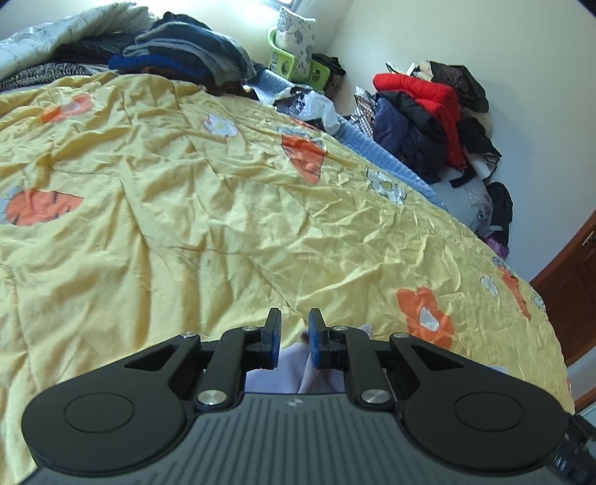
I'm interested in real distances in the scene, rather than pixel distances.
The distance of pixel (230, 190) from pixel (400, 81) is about 57 inches.
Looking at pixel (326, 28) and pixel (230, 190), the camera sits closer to pixel (230, 190).
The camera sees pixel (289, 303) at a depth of 9 inches.
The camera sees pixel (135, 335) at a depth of 6 inches.
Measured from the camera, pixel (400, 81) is 49 inches away.
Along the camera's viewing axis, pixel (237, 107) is 18 inches out.
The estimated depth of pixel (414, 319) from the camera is 11 inches.
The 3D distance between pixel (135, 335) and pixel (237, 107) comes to 18 inches.
